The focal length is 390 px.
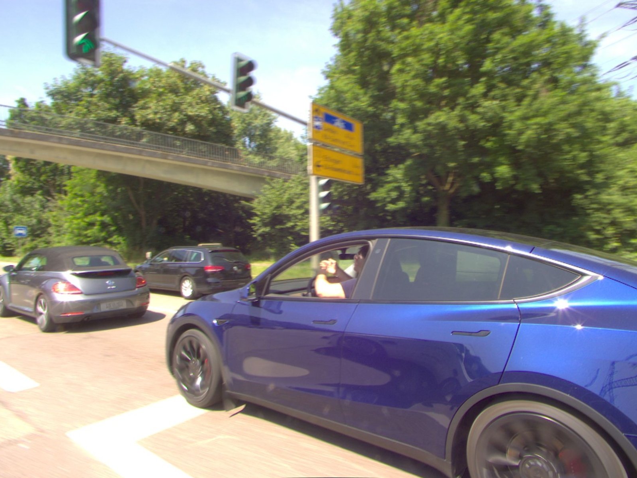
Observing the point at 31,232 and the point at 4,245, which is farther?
the point at 4,245

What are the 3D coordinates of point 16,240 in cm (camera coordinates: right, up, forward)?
(-2971, -14, 3928)

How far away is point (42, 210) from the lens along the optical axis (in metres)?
36.6

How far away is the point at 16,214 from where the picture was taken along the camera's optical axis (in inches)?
1445

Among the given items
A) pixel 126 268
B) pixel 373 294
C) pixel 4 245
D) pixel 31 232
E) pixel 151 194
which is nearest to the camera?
pixel 373 294

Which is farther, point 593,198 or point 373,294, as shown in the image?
point 593,198

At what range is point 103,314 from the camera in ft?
22.2

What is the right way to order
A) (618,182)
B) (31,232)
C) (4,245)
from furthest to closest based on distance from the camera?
1. (4,245)
2. (31,232)
3. (618,182)

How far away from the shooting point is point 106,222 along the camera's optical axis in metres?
30.7

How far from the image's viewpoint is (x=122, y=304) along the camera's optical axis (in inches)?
277

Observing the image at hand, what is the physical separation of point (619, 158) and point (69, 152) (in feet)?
85.2

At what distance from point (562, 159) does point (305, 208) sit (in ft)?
41.3

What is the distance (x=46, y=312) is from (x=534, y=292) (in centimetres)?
770

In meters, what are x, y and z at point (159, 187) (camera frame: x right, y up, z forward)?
(-10.95, 3.45, 27.42)

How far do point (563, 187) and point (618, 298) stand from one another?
61.4 ft

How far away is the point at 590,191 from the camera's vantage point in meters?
16.9

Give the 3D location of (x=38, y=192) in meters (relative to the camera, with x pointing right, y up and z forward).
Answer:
(-25.56, 4.11, 36.57)

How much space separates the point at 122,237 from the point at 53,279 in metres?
24.9

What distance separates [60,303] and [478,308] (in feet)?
21.6

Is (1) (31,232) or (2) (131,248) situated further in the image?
(1) (31,232)

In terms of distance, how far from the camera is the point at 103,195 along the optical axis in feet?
95.7

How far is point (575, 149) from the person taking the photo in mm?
14150

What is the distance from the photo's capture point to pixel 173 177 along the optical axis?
71.8 ft
